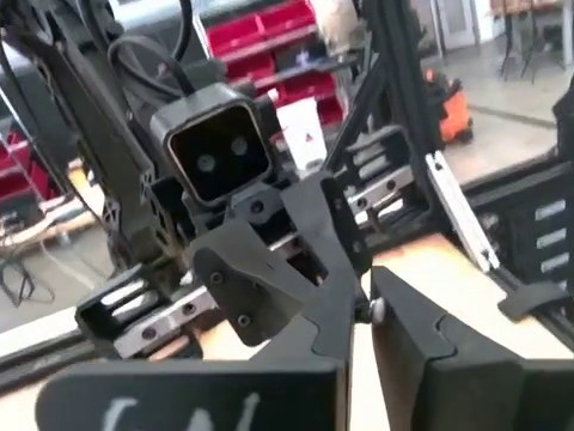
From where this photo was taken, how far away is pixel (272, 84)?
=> Maybe 377 centimetres.
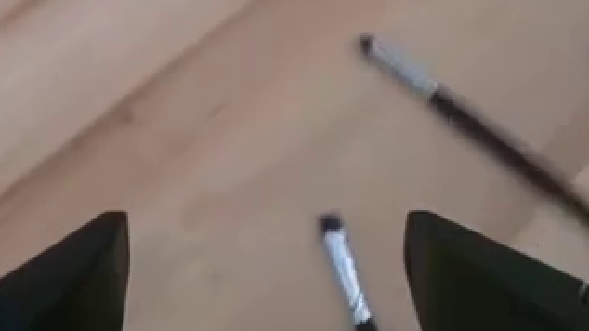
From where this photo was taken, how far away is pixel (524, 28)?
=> Maybe 25 centimetres.
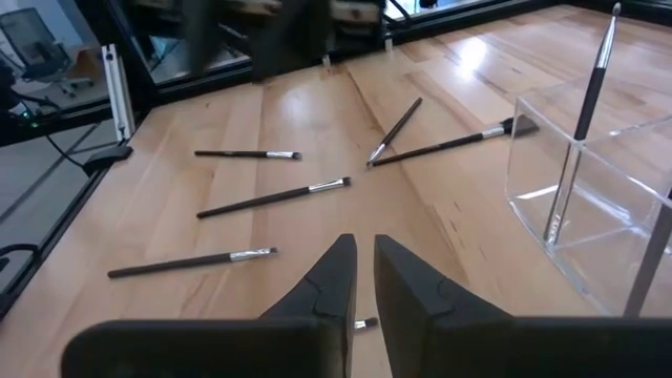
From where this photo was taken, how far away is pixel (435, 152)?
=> Maybe 31 centimetres.
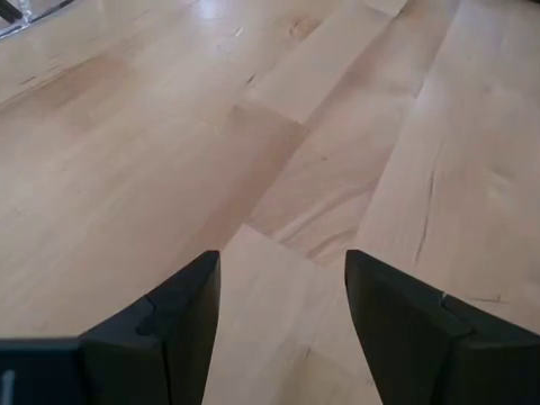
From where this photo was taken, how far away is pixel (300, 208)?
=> Maybe 18 centimetres.
